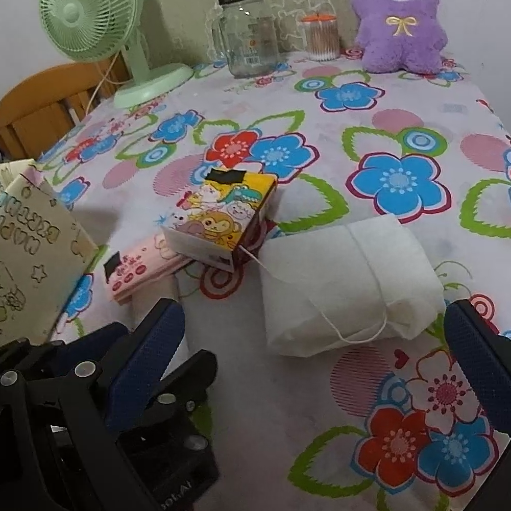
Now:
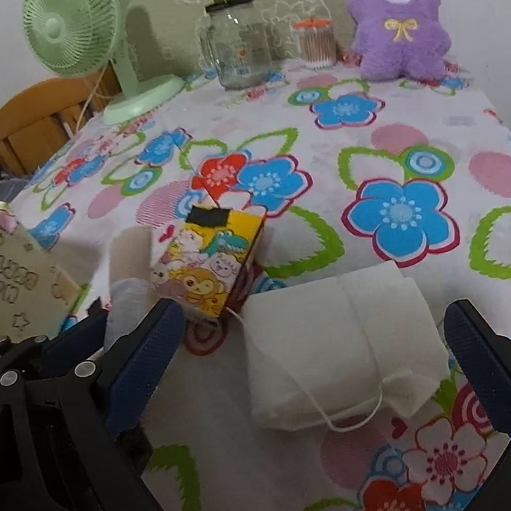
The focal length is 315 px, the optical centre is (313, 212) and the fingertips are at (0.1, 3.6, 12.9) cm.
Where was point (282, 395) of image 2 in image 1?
[298, 318]
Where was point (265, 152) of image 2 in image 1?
[275, 130]
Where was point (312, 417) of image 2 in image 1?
[324, 341]
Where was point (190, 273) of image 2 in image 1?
[209, 216]
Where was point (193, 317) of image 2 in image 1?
[209, 258]
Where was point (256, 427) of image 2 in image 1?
[270, 357]
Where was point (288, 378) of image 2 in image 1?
[304, 301]
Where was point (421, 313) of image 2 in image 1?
[419, 254]
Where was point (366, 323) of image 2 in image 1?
[372, 260]
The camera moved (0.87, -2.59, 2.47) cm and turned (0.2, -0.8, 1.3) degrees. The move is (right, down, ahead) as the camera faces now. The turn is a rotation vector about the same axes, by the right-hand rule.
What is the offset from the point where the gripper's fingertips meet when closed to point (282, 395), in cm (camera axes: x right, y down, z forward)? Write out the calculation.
Match in image 1: (298, 318)
Lens distortion: too large to triangulate
Estimated depth ≈ 11.3 cm
Right of the camera ≈ -1.3 cm
Down from the camera ≈ 7.5 cm
Offset = (right, down, depth) − fingertips = (-1.3, 7.5, 11.3) − (0.1, 3.6, 12.9) = (-1.4, 3.9, -1.6) cm
Would closing now pinch that exact spot? no
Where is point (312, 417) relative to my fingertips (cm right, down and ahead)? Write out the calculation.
Match in image 1: (324, 341)
Lens distortion: too large to triangulate
Estimated depth ≈ 11.0 cm
Right of the camera ≈ 0.0 cm
Down from the camera ≈ 8.5 cm
Offset = (right, down, depth) − fingertips = (0.0, 8.5, 11.0) − (0.1, 3.6, 12.9) = (-0.1, 4.9, -1.9) cm
Would closing now pinch that exact spot? no
